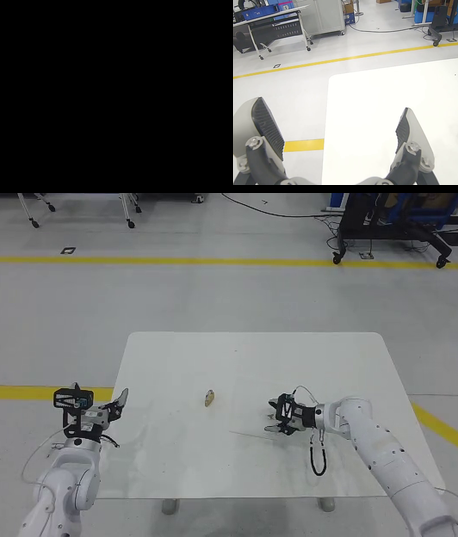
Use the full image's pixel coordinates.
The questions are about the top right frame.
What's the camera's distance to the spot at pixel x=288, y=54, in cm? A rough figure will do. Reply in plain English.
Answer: The spot at pixel x=288, y=54 has a depth from the camera of 282 cm.
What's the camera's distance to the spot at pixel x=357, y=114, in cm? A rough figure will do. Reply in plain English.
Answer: The spot at pixel x=357, y=114 has a depth from the camera of 36 cm.
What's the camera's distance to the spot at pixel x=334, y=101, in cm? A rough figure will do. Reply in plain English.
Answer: The spot at pixel x=334, y=101 has a depth from the camera of 41 cm.
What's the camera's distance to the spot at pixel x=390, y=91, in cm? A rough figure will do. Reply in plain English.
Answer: The spot at pixel x=390, y=91 has a depth from the camera of 42 cm.
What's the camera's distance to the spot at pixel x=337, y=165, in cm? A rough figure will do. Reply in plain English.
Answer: The spot at pixel x=337, y=165 has a depth from the camera of 27 cm.
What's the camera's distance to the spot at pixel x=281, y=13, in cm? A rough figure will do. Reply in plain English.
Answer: The spot at pixel x=281, y=13 has a depth from the camera of 238 cm.
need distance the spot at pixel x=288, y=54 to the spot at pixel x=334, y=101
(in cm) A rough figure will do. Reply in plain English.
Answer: The direct distance between the spot at pixel x=288, y=54 and the spot at pixel x=334, y=101 works out to 280 cm.
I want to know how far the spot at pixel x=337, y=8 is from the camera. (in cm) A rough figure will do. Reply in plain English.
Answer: The spot at pixel x=337, y=8 is at a depth of 290 cm.
